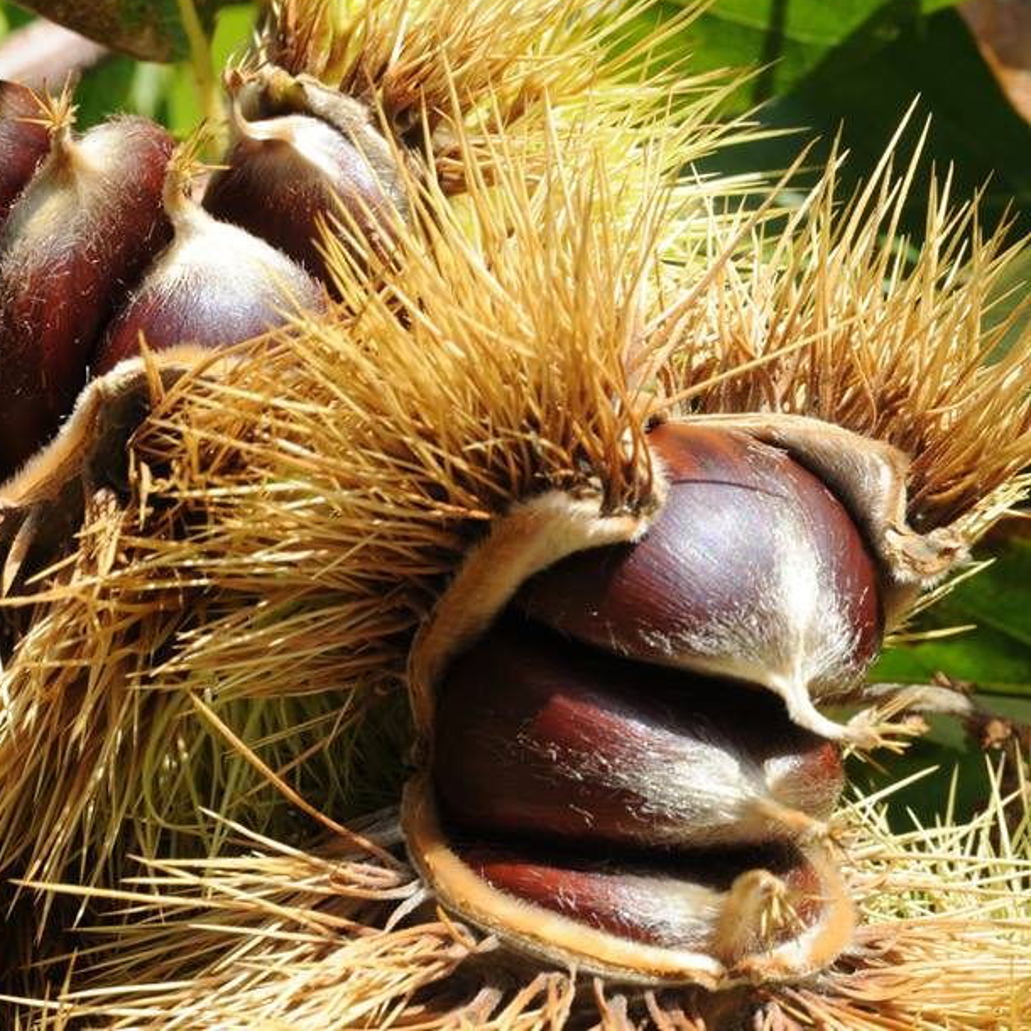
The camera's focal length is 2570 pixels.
What does the brown chestnut at pixel [619, 751] measure lengthwise?
Answer:
Estimated 0.027 metres.
Depth estimate for the brown chestnut at pixel [619, 751], please.
Answer:
Its depth is about 0.168 metres.
